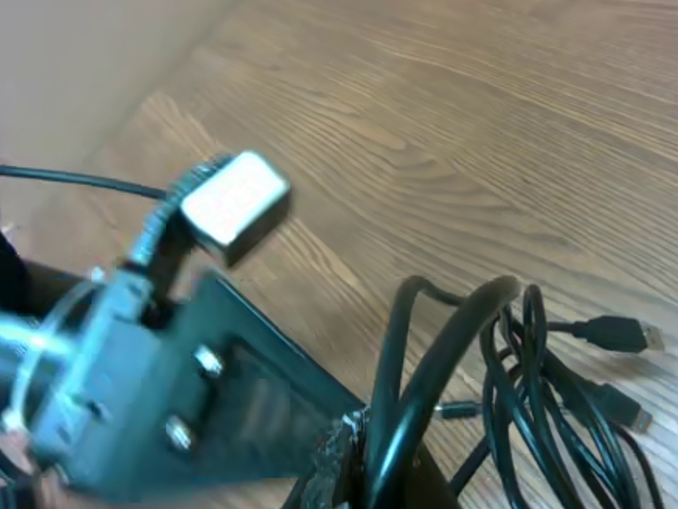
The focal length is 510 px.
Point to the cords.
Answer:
(560, 424)

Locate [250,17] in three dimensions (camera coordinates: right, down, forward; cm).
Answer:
(-12.7, -34.6, 75.1)

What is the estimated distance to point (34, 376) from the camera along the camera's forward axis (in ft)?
0.578

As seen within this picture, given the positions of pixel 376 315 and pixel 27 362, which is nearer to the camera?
pixel 27 362

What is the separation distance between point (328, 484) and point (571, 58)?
459mm

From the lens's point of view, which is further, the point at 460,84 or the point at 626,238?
the point at 460,84

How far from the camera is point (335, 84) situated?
0.573 metres

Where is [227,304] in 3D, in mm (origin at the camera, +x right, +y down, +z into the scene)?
(-33, 15, 155)

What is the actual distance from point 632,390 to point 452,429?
11.5cm

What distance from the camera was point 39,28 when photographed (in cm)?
68.2

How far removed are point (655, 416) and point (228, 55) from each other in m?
0.681

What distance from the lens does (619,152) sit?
36.1 centimetres

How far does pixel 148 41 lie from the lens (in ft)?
2.487

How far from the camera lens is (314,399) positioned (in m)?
0.158

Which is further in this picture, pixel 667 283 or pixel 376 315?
pixel 376 315

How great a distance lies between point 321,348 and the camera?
1.359ft

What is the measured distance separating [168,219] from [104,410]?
73 mm

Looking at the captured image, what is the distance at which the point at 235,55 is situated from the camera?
0.721 metres
